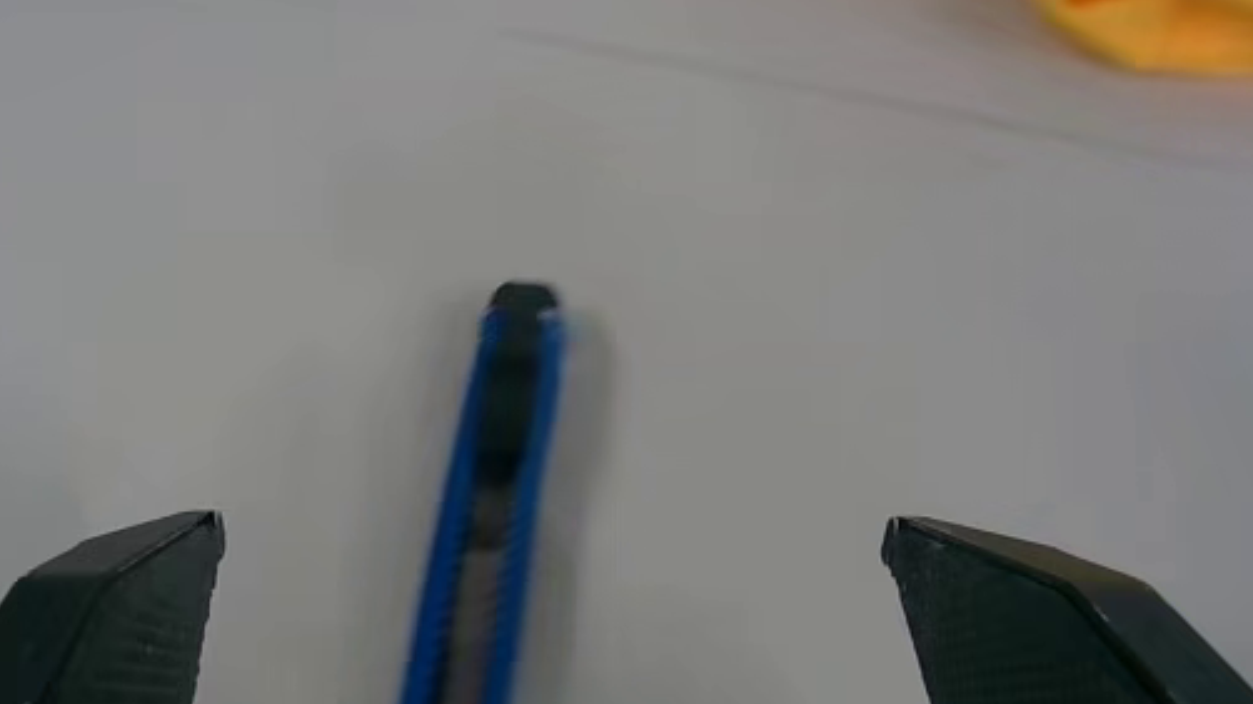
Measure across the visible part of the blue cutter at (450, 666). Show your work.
Real span ~ 1.6 cm
Endpoints: (410, 659), (513, 677)
Span in the image = sqrt((513 - 410)**2 + (677 - 659)**2) = 105 px
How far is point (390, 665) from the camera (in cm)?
14.9
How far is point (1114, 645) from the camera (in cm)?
6.8
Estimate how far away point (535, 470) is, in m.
0.167
